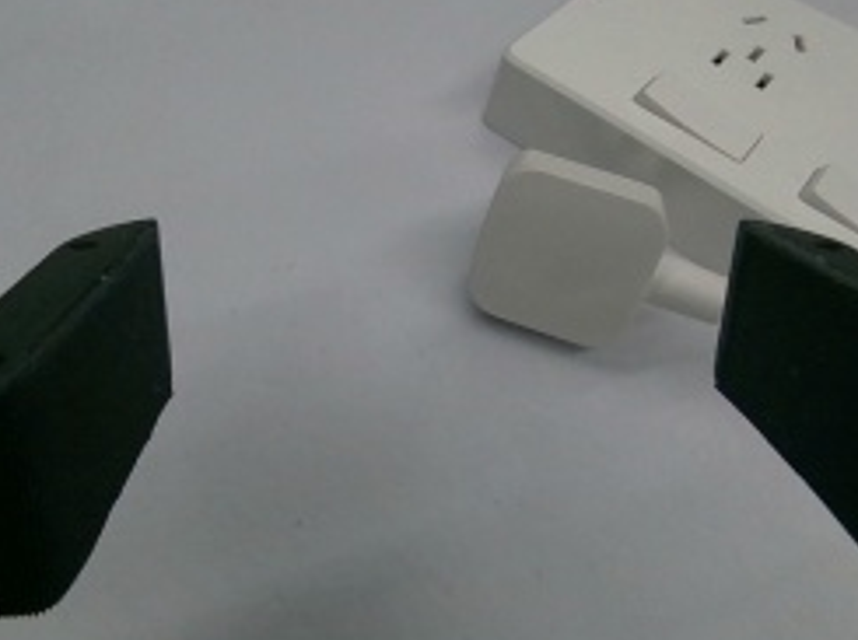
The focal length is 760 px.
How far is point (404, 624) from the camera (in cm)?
13.4
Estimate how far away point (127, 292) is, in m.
0.087
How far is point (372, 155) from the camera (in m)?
0.199
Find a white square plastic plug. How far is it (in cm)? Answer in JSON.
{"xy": [565, 250], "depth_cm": 15.5}
